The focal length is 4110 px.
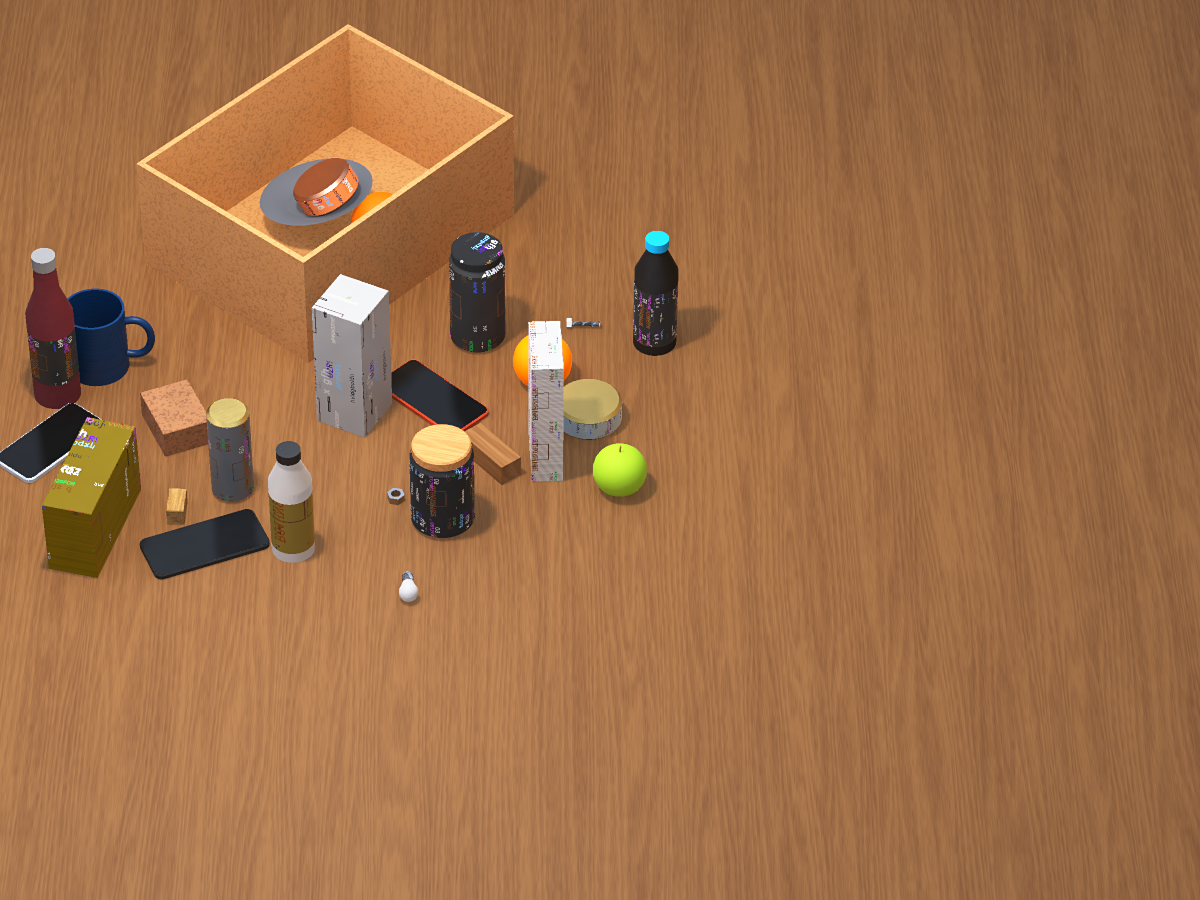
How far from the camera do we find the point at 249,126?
5.482m

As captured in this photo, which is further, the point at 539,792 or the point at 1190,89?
the point at 1190,89

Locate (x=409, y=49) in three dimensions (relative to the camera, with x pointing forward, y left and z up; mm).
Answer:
(5802, 269, 566)

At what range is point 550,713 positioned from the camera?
4864 mm

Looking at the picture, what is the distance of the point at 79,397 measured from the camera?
5259 mm

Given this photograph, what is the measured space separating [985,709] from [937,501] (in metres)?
0.359

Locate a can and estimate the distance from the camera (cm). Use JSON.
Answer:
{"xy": [591, 409], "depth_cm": 520.3}

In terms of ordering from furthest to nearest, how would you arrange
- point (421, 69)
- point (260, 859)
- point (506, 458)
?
point (421, 69)
point (506, 458)
point (260, 859)

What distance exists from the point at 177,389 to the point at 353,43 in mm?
622

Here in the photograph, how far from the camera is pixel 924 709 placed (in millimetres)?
4876

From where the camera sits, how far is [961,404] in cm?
527.0

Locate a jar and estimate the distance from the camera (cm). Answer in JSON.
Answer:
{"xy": [477, 292], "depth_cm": 525.5}

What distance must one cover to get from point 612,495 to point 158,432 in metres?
0.580

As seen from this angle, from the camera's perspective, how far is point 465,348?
5325 mm

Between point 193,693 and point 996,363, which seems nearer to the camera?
point 193,693

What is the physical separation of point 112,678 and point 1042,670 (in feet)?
3.648

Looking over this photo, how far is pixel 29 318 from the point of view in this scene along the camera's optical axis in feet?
16.916

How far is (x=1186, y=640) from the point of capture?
4964 millimetres

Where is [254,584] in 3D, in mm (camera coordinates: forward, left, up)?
(5016, 422, -164)
